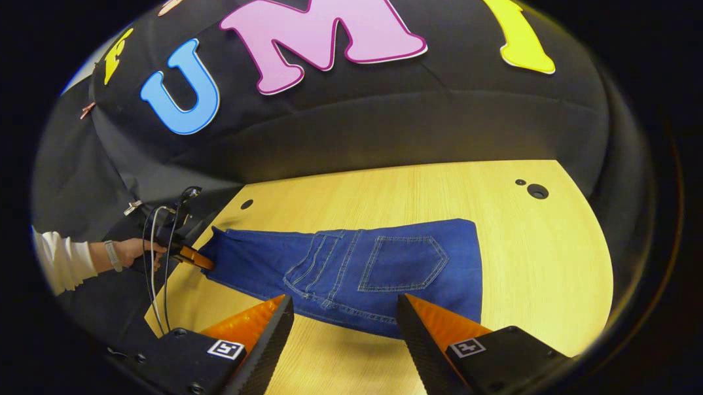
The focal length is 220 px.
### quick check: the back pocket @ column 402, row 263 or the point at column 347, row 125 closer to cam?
The back pocket @ column 402, row 263.

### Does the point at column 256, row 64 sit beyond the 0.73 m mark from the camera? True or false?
False.

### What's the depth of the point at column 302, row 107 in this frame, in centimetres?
44.6 cm.

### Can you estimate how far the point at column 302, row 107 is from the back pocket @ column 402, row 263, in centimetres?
43.2 cm.

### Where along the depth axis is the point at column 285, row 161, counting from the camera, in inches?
24.2 in.

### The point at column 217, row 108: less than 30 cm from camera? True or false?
False.

